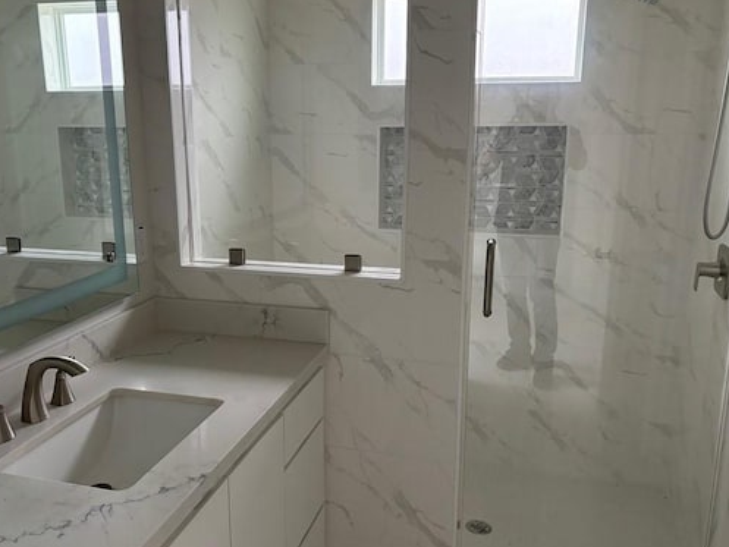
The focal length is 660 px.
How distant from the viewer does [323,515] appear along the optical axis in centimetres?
206

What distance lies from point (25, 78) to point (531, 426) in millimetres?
1883

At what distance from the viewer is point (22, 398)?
1.39 metres

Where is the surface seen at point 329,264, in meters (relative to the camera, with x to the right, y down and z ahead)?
(-0.11, -0.03, 1.99)

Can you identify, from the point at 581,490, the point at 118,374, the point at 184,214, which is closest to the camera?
the point at 118,374

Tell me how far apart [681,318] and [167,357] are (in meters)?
1.67

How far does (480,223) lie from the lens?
6.84 ft

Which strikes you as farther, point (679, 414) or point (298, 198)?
point (298, 198)

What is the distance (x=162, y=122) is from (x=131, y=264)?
0.42 m

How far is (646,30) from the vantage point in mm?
2121

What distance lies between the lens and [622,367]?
7.71ft

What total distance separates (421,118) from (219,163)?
2.93 ft

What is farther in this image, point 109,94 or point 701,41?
point 701,41

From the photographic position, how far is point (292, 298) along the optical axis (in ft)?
6.31

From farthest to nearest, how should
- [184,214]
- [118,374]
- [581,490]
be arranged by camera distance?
1. [581,490]
2. [184,214]
3. [118,374]

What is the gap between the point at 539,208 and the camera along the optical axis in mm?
2177

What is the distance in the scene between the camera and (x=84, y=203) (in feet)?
5.67

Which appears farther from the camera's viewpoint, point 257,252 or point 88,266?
point 257,252

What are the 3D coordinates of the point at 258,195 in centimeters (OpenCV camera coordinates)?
(-42, -31, 262)

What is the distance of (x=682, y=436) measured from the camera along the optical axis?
2246 millimetres

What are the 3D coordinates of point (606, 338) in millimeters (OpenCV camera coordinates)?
(834, 223, 2337)

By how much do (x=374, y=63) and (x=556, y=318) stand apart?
45.5 inches

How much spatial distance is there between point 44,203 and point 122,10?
23.2 inches
